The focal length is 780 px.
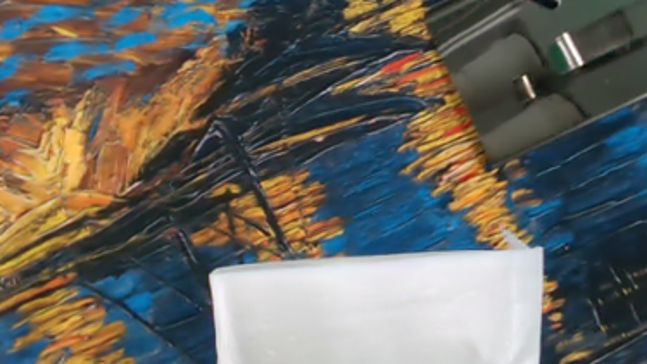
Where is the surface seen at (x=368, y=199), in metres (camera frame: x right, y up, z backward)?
(0.026, -0.010, -0.456)

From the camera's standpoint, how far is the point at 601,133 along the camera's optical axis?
45.0cm

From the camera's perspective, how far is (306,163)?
1.496ft

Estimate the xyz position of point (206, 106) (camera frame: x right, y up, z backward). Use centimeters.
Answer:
(-6.8, 4.4, -45.6)

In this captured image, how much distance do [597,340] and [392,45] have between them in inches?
8.42

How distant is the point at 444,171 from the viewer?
1.489 feet

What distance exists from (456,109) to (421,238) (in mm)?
79

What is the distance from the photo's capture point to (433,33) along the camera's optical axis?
0.448 m

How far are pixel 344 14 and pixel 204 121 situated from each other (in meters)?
0.102

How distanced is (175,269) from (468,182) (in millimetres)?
179

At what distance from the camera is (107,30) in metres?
0.454

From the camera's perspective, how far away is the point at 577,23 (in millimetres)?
445

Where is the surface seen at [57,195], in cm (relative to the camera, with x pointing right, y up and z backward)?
(-15.2, -0.8, -46.1)

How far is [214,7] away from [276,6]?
0.035 meters

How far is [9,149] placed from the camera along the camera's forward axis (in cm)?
45.7

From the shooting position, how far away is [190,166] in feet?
1.500

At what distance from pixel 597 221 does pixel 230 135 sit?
0.222 metres

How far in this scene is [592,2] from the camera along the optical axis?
445mm
